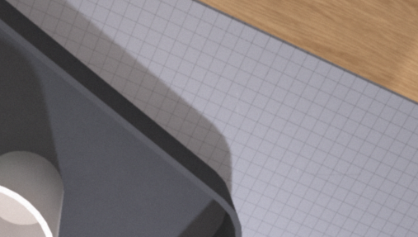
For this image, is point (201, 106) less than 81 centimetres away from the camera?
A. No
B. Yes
B
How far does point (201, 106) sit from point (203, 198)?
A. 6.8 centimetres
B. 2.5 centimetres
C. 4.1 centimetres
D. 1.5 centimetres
A
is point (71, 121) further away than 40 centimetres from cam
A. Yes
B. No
B
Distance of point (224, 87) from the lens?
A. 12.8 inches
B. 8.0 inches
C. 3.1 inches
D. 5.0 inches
A
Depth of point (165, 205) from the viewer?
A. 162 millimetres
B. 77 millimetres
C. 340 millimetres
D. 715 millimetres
C
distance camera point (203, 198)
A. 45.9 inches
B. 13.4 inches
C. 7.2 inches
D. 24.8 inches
B
